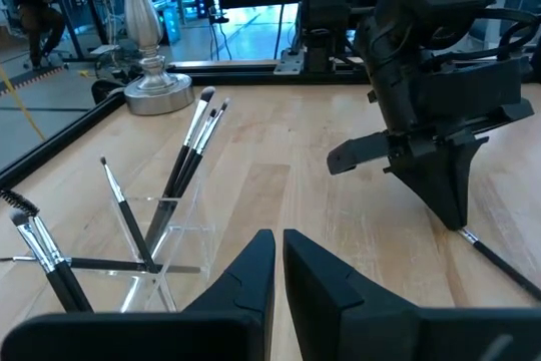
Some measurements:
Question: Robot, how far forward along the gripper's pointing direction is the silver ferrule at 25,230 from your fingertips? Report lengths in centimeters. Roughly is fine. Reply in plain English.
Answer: The along-axis distance from the fingertips to the silver ferrule at 25,230 works out to 6 centimeters.

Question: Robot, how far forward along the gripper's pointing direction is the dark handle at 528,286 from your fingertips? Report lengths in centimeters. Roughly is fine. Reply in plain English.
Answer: The along-axis distance from the fingertips to the dark handle at 528,286 works out to 11 centimeters.

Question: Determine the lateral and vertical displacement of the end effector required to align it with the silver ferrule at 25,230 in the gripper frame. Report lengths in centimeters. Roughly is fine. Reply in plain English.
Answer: The alignment correction needed for the silver ferrule at 25,230 in the gripper frame is 13 centimeters to the left and 3 centimeters down.

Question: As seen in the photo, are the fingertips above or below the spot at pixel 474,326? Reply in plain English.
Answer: The fingertips appear above the spot at pixel 474,326 in the photo.

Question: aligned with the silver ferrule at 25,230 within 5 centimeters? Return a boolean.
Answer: False

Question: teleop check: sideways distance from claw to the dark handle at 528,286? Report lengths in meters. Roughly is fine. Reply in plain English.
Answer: The sideways correction needed to align the end effector with the dark handle at 528,286 is 0.21 meters to the right.

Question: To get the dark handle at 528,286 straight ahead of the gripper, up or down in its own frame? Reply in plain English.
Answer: To aim directly at the dark handle at 528,286, the end effector must shift, in its own frame, down.

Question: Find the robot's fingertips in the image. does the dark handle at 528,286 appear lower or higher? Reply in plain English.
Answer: The dark handle at 528,286 is lower in the image.

